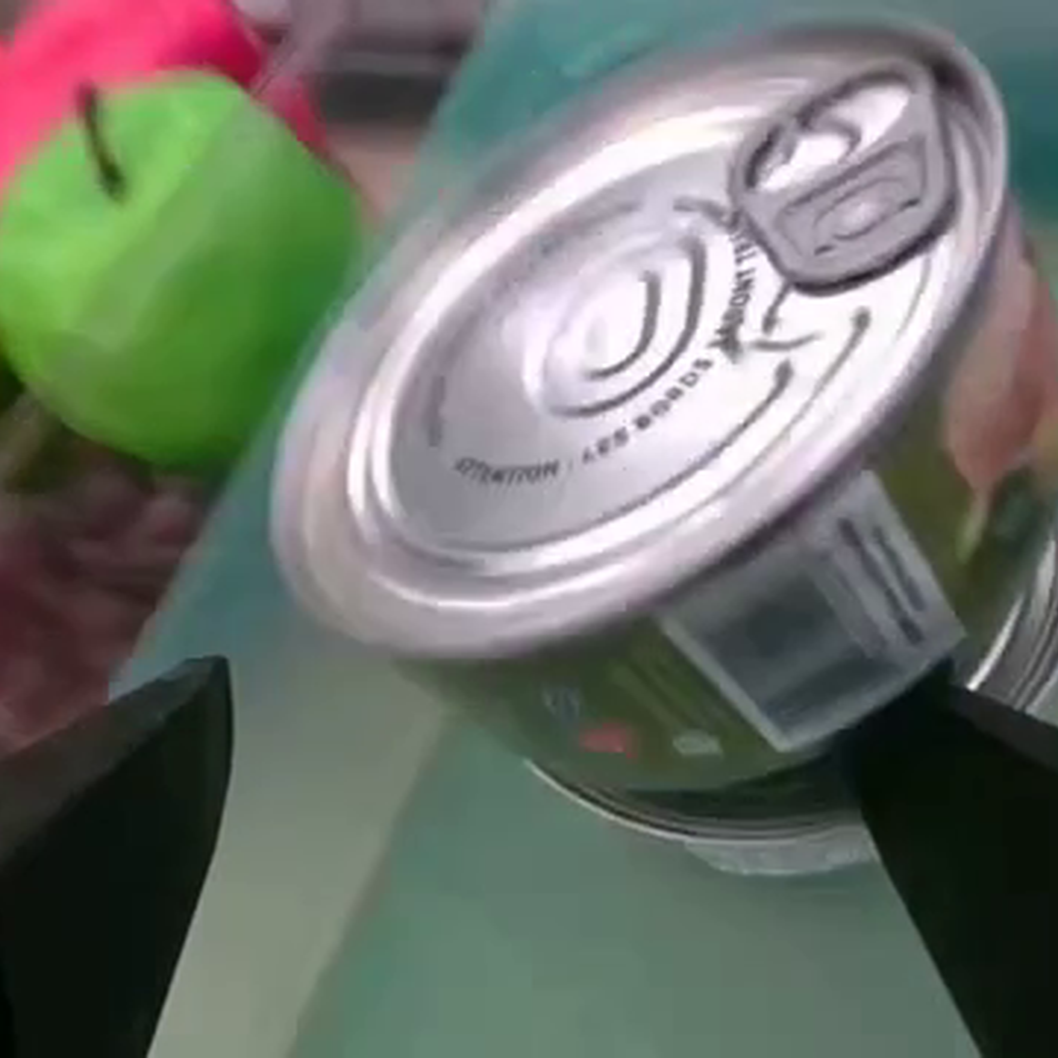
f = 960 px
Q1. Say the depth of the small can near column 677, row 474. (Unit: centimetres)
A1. 8 cm

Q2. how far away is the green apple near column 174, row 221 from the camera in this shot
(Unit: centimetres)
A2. 17 cm

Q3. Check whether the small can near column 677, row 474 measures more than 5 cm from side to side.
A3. yes

